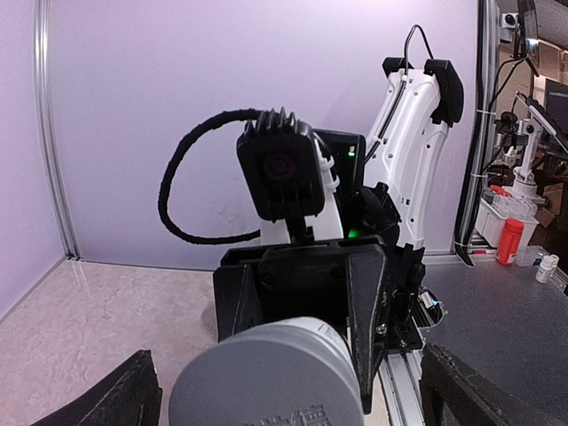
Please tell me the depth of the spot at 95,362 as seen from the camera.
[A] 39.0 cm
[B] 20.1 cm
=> A
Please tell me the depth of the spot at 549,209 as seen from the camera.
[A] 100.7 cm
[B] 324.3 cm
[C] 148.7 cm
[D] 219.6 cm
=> D
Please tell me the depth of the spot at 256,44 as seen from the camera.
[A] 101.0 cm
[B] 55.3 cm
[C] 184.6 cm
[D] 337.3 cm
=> B
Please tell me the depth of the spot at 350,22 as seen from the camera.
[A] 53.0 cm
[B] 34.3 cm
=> A
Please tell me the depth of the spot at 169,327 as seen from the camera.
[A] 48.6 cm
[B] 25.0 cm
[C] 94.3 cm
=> A
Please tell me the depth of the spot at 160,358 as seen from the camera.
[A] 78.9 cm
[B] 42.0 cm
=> B
